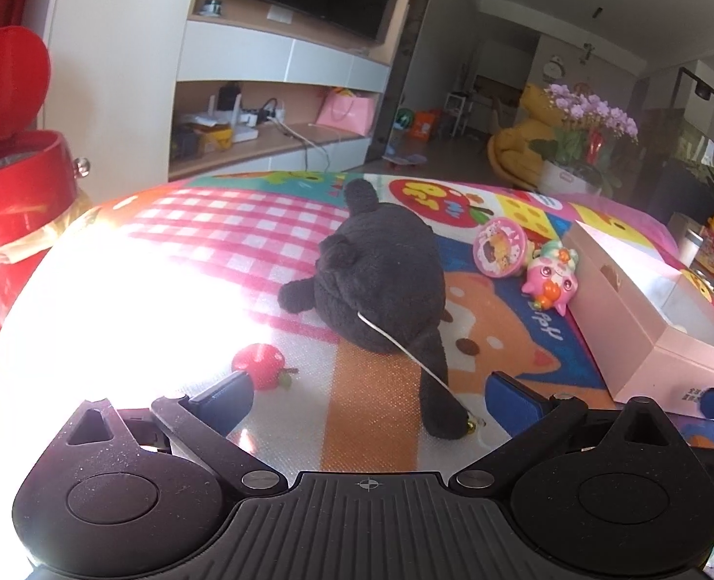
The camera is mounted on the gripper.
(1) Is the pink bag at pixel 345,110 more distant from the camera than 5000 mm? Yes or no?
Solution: No
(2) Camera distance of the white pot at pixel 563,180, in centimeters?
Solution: Estimated at 111.7 cm.
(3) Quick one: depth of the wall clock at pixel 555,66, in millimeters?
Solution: That's 4129 mm.
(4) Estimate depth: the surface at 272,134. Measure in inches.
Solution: Estimated at 64.2 in.
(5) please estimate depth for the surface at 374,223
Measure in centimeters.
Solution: That's 18.3 cm.
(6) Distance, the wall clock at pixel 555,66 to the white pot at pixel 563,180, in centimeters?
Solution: That's roughly 478.9 cm.
